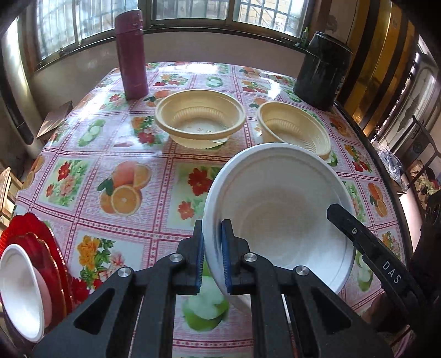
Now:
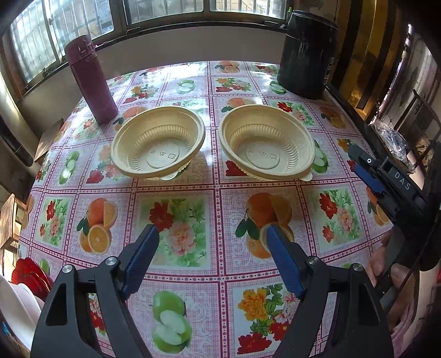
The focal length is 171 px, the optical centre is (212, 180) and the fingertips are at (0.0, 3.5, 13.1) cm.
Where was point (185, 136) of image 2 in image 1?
[221, 118]
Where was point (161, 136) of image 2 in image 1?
[197, 116]
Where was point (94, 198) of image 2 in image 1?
[123, 160]
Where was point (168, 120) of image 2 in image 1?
[207, 103]
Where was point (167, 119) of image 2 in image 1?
[205, 102]
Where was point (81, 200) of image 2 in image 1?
[106, 161]
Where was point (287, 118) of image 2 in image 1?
[308, 118]
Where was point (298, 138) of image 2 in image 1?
[316, 136]
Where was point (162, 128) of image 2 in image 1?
[200, 109]
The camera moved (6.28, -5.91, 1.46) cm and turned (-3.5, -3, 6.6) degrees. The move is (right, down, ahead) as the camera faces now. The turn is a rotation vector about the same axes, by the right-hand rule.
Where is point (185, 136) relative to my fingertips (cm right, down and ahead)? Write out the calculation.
Same point in image 1: (221, 118)
Lens distortion: small
With the camera's turn undone = (221, 118) rotated by (3.5, 3, -6.6) degrees = (222, 105)
Parallax in x = 222 - 185 = 37 px
Pixels from centre = 222 - 212 = 10 px
Depth = (focal length · move right - pixels from centre · move ahead) / parallax = (171 · 6.28 - 10 · 1.46) / 37 = (1073.88 - 14.6) / 37 = 1059.28 / 37 = 28.6 cm
Right of the camera ≈ -4.5 cm
Down from the camera ≈ -7.8 cm
Offset = (right, down, depth) - fingertips = (-4.5, -7.8, 28.6) - (0.0, 3.5, 13.1) = (-4.5, -11.3, 15.5) cm
Would the fingertips close on that exact spot? no
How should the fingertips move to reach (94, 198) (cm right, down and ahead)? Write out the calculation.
Same point in image 1: (123, 160)
Lens distortion: too large to triangulate
Depth ≈ 22.8 cm
Right of the camera ≈ -19.0 cm
Down from the camera ≈ 2.8 cm
Offset = (right, down, depth) - fingertips = (-19.0, 2.8, 22.8) - (0.0, 3.5, 13.1) = (-19.0, -0.7, 9.7) cm
Would the fingertips close on that exact spot? no
